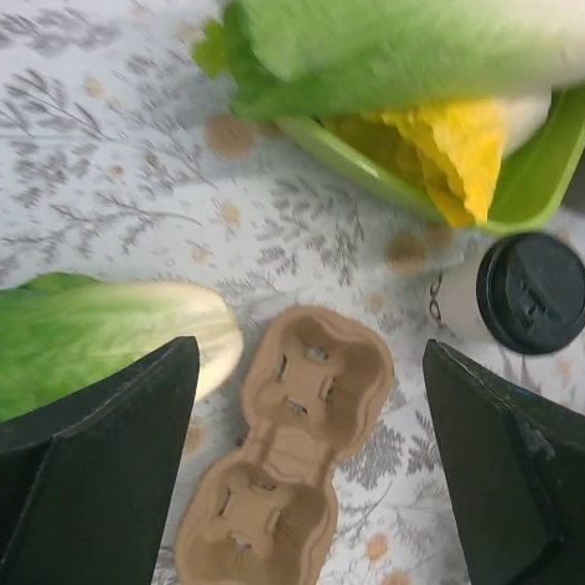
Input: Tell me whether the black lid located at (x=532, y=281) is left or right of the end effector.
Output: Right, I think.
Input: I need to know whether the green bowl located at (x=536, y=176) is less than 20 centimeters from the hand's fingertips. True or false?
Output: False
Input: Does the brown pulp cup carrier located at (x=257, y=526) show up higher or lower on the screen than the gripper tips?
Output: The brown pulp cup carrier located at (x=257, y=526) is lower in the photo.
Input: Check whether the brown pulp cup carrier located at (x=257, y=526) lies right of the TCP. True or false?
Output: False
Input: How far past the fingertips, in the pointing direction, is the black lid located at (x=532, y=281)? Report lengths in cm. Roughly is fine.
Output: It's 13 centimeters.
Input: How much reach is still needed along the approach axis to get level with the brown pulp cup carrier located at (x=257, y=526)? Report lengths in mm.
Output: It's 17 millimeters.
